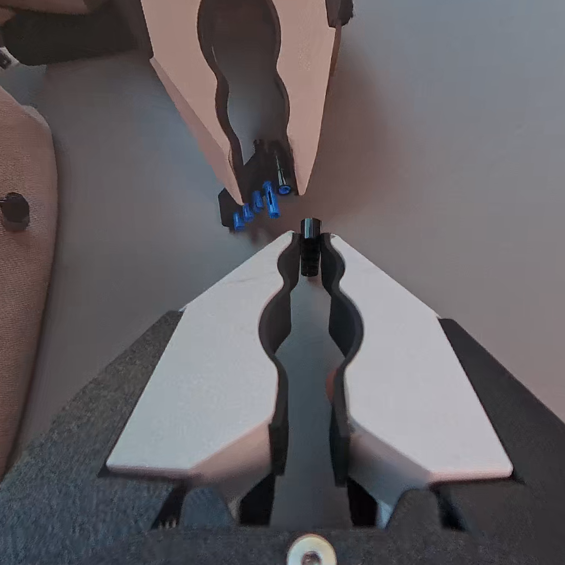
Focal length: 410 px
* **sensor-to-pixel (67, 352) distance:** 218mm.
* **camera-nearest of pixel (116, 316) and pixel (45, 485):** Pixel (45, 485).
* **true distance pixel (45, 485) to pixel (490, 297):** 140mm.
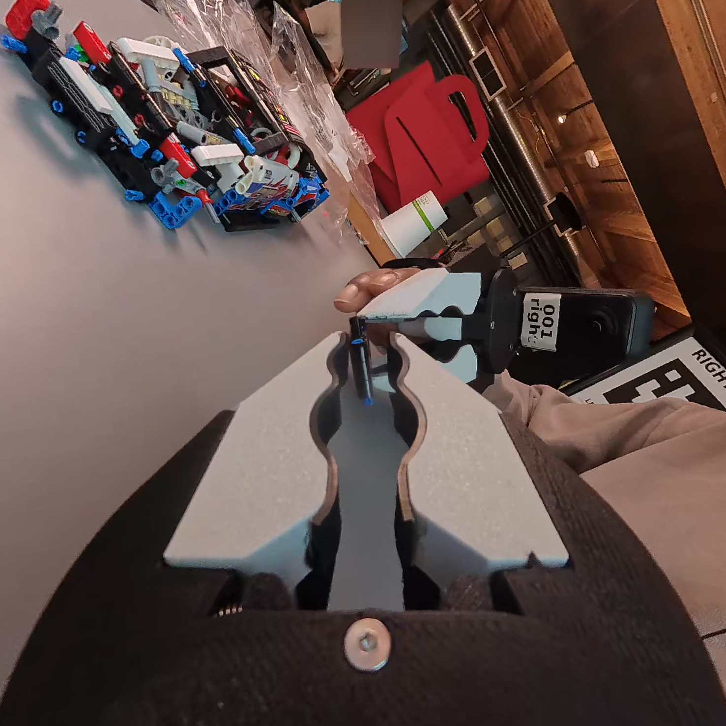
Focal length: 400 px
* **sensor-to-pixel (709, 448) distance:** 318mm.
* **camera-nearest of pixel (21, 665) and the partly built car chassis @ (163, 127):** Pixel (21, 665).
* **true distance the partly built car chassis @ (163, 127) to pixel (639, 447):** 455mm.
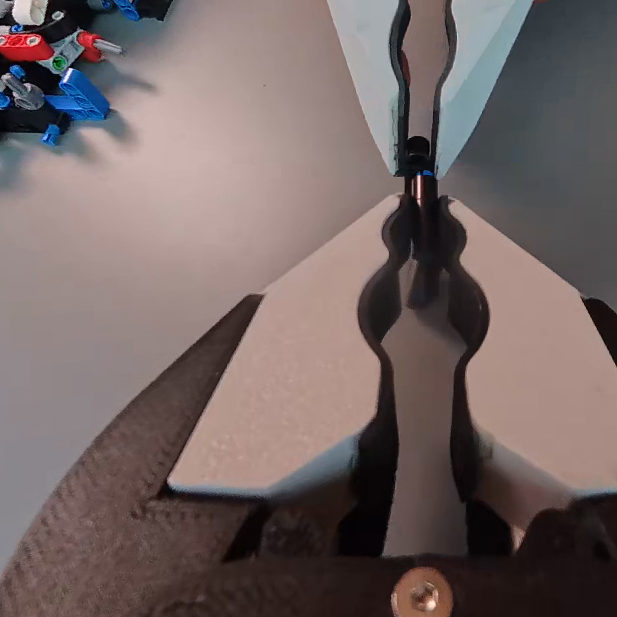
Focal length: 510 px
* **sensor-to-pixel (471, 334) distance:** 101mm.
* **camera-nearest of pixel (296, 334) and the grey table @ (147, 267):** Pixel (296, 334).
* **true distance the grey table @ (147, 267) to pixel (369, 378):** 154mm.
